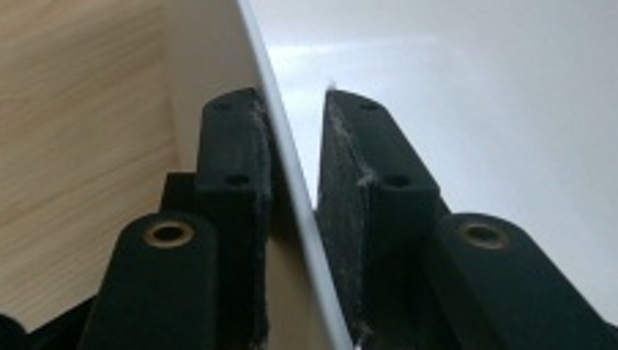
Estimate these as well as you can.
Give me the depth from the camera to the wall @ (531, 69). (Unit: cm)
29.2 cm, roughly.
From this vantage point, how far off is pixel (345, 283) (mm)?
Approximately 87 mm.
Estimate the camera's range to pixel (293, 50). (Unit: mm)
Roughly 310 mm from the viewpoint.
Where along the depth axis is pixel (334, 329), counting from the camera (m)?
0.078 m, roughly.
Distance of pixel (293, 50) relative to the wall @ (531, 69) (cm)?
Somewhere around 11.5 cm.
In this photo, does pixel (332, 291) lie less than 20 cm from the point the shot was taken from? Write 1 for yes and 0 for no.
1
